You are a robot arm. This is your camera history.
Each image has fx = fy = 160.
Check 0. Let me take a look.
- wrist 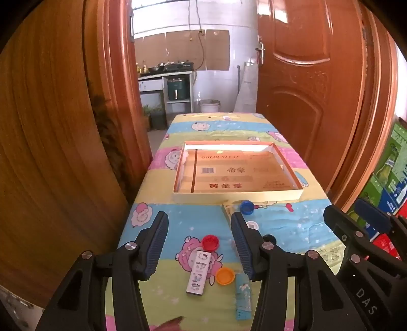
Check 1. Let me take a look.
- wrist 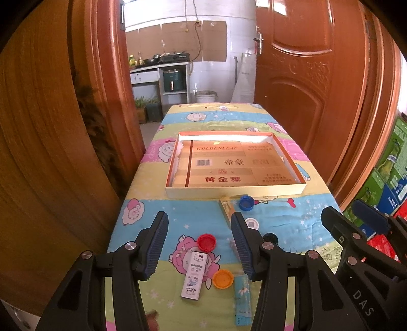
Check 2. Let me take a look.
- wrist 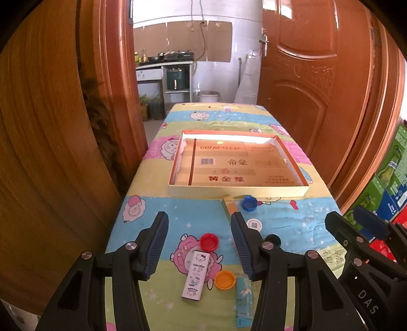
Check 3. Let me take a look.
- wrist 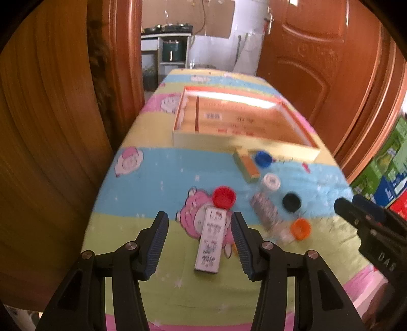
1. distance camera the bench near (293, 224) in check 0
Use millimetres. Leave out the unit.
281
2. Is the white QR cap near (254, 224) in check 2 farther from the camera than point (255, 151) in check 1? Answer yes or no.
No.
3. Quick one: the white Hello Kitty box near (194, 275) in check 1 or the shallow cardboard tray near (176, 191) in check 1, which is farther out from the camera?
shallow cardboard tray
